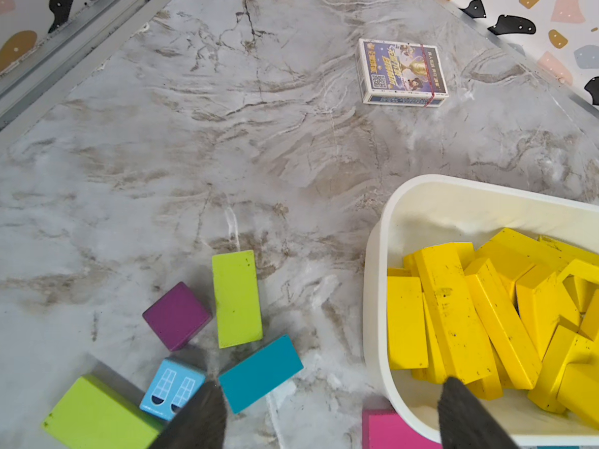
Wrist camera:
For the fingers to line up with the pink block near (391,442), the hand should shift 1.6 inches right.
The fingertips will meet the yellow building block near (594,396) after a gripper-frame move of 7.1 inches right, 5.1 inches down and 3.6 inches forward.
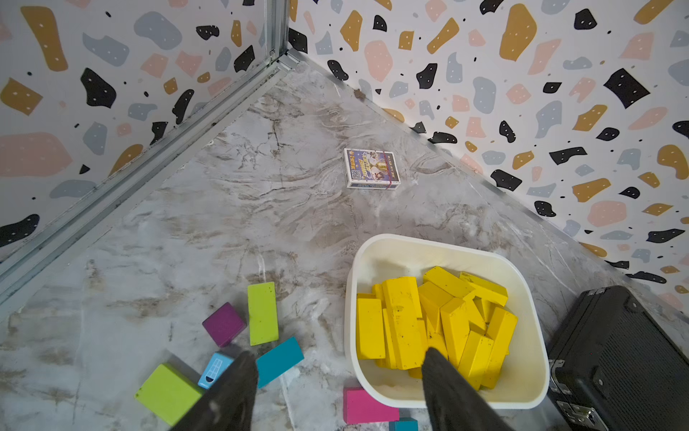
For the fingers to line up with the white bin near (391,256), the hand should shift 2.7 inches right.
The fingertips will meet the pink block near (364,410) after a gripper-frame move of 1.0 inches right, 7.5 inches down and 3.2 inches forward.
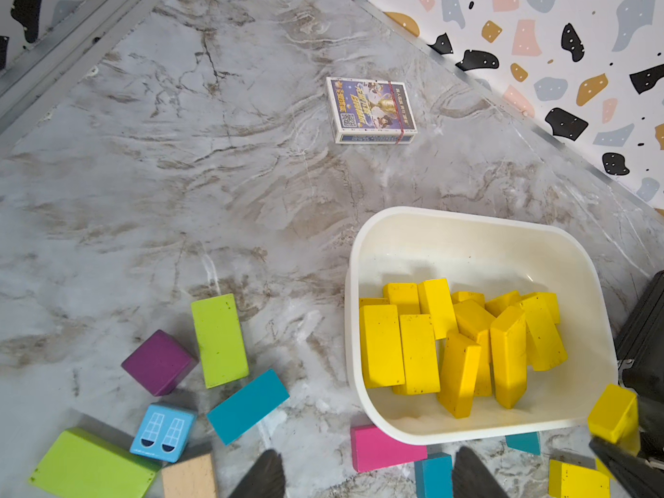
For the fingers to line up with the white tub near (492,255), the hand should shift 4.9 inches right.
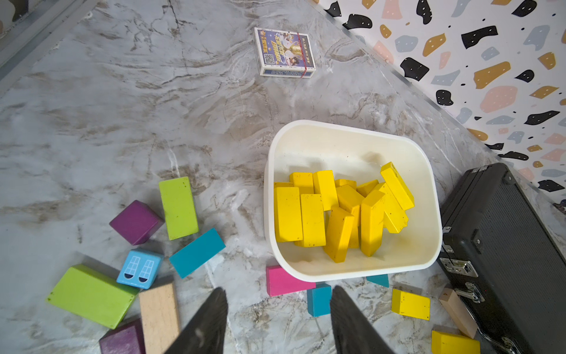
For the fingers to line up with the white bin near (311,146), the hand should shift 1.7 inches right.
